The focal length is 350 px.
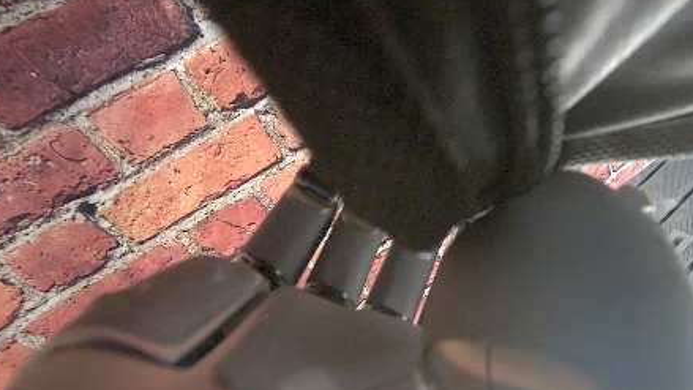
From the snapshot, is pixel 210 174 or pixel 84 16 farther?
pixel 210 174

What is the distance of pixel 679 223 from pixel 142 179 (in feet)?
6.05

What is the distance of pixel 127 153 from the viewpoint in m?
0.41

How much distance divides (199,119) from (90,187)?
0.400ft

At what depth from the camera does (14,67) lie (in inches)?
14.34

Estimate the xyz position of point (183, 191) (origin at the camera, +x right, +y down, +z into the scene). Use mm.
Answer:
(-176, 0, 440)

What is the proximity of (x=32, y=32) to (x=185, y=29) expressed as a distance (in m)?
0.11

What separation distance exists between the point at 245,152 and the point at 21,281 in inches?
9.98

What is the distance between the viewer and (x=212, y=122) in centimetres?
42.3

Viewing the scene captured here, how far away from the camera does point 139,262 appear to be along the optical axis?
0.46m

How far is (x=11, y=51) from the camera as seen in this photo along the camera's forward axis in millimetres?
360

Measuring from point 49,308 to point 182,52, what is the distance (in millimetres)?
301

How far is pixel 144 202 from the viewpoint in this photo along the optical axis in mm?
433

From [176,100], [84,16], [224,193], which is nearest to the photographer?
[84,16]

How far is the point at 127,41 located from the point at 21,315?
0.974 ft

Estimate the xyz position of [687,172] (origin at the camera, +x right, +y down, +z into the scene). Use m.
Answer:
(1.640, -0.109, 1.427)

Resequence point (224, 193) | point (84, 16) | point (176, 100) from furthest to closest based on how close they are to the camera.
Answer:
point (224, 193) > point (176, 100) > point (84, 16)

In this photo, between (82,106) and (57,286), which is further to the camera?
(57,286)

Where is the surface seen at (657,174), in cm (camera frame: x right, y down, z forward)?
(153.2, -10.2, 148.8)

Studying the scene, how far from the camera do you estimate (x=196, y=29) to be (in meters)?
0.39

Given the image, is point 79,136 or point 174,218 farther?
point 174,218

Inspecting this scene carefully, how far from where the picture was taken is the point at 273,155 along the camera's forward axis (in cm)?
45.3

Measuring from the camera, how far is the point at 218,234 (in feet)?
1.54
